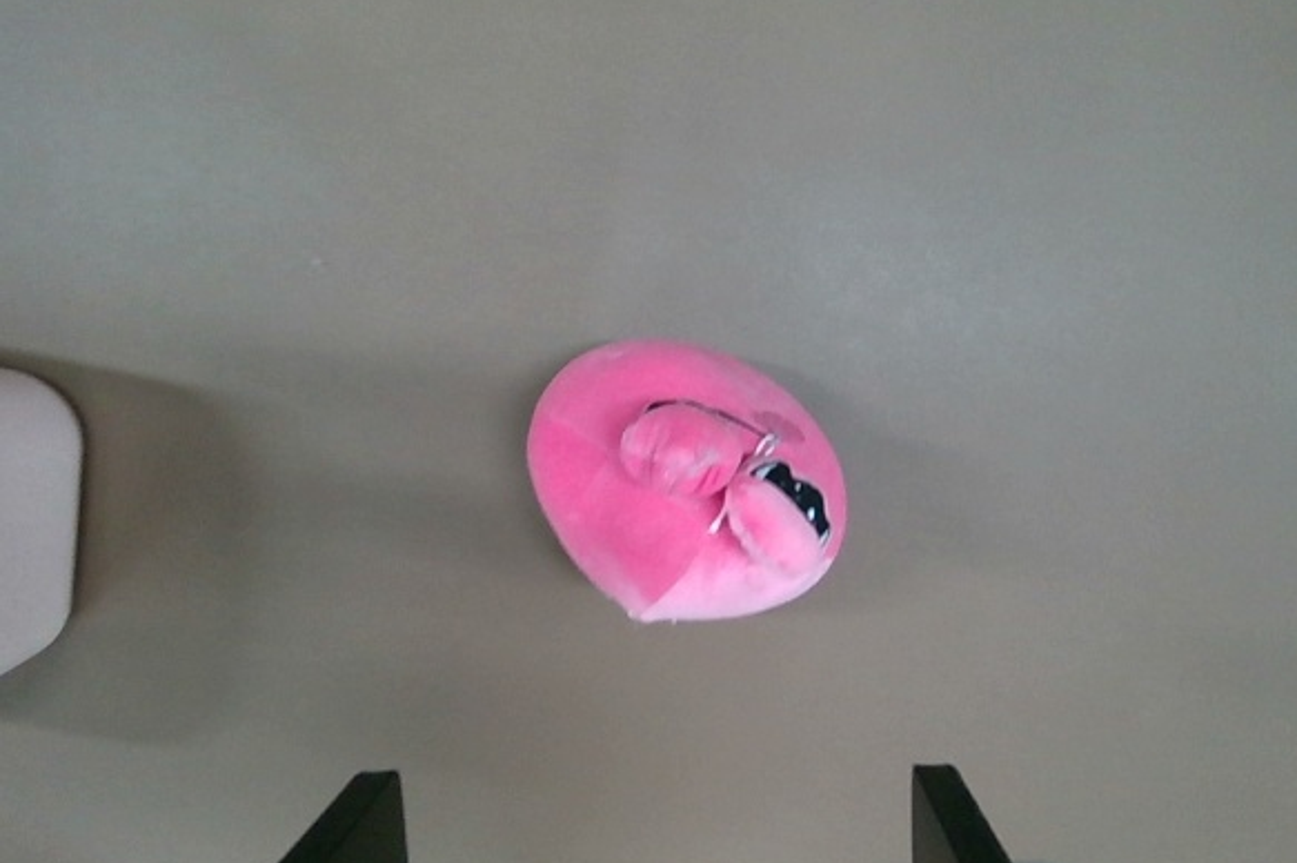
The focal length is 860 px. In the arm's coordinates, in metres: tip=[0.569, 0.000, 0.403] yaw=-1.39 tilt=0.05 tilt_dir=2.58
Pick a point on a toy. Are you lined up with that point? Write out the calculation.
Toy: pixel (690, 488)
Where the gripper would land: (706, 517)
Gap right in the picture ~ -0.006 m
Gap up in the picture ~ 0.017 m
Picture right, in the arm's axes = (cos(yaw), sin(yaw)) = (cos(-1.39), sin(-1.39)) = (0.180, -0.984)
Picture up, in the arm's axes = (-sin(yaw), cos(yaw)) = (0.984, 0.180)
Move = gap right * picture right + gap up * picture up = -0.006 * (0.180, -0.984) + 0.017 * (0.984, 0.180) = (0.016, 0.009) m
New position = tip + move = (0.569, 0.000) + (0.016, 0.009) = (0.585, 0.009) m
Distance to move = sqrt(0.016**2 + 0.009**2) = 0.018 m
Lined up (within 0.02 m)? 0.018 < 0.02, so yes
